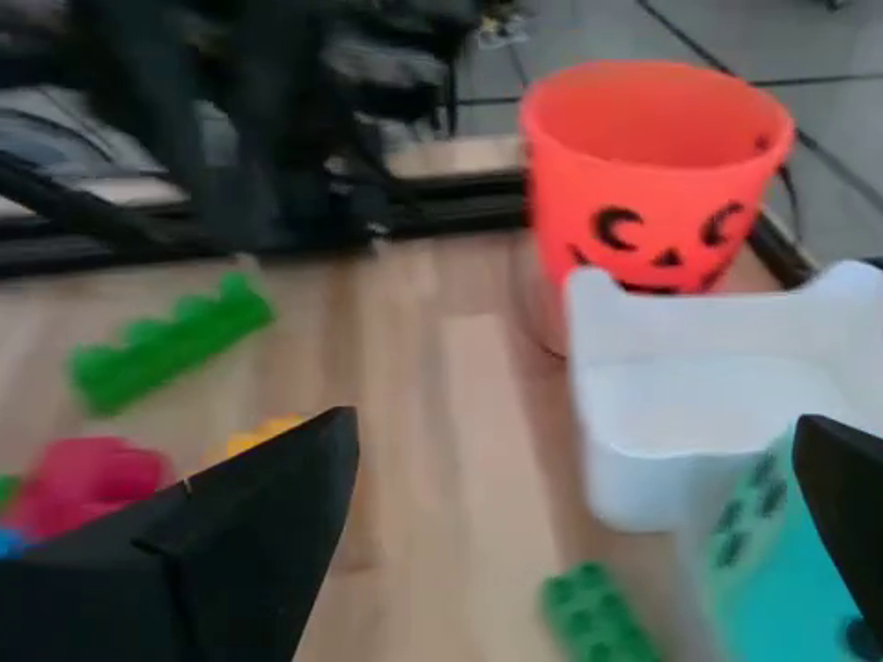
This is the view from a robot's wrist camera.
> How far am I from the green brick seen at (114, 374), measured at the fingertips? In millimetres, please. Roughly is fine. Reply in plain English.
Approximately 368 mm.
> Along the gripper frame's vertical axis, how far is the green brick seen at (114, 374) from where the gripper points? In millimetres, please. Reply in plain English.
Move 97 mm down.
